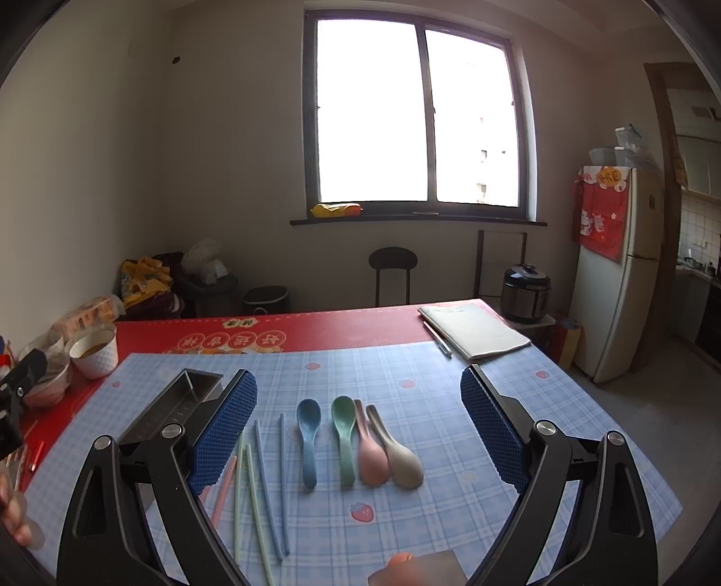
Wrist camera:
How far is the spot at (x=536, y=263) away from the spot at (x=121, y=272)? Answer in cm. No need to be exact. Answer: 231 centimeters
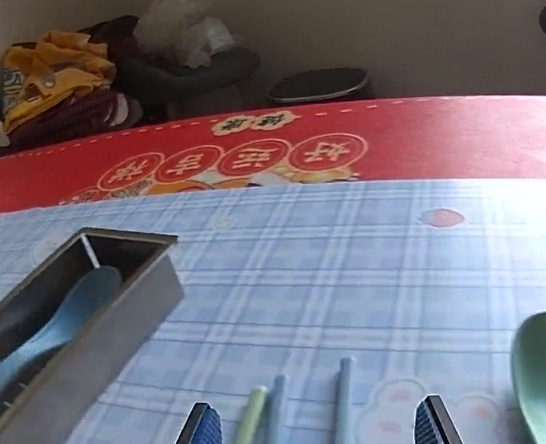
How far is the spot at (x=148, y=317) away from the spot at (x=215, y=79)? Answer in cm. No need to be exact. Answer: 90 centimeters
